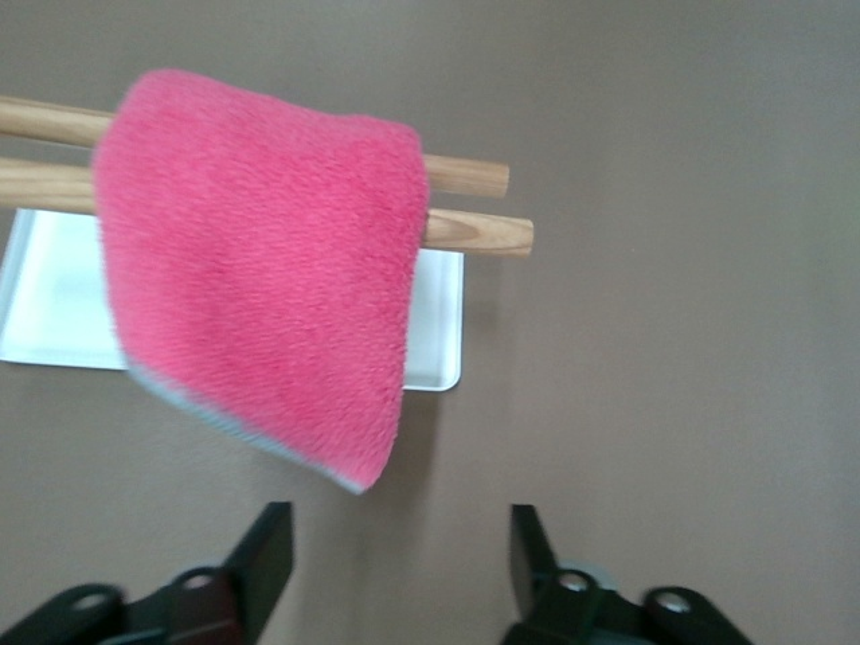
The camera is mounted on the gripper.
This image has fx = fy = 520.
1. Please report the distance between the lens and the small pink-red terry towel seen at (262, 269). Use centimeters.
15.6 centimeters
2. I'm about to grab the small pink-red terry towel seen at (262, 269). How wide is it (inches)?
3.6 inches
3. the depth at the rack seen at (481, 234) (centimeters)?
17.0 centimeters
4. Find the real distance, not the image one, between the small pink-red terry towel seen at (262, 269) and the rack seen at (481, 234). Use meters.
0.070 meters
